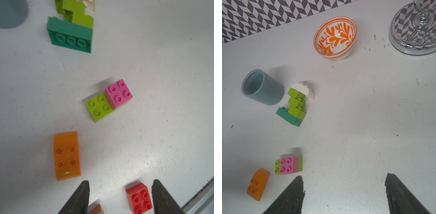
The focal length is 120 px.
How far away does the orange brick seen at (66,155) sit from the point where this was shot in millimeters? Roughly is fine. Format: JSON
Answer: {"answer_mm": 165}
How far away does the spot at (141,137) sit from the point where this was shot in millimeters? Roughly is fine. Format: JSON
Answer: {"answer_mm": 211}
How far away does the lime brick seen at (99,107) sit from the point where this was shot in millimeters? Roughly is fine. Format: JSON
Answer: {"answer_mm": 191}
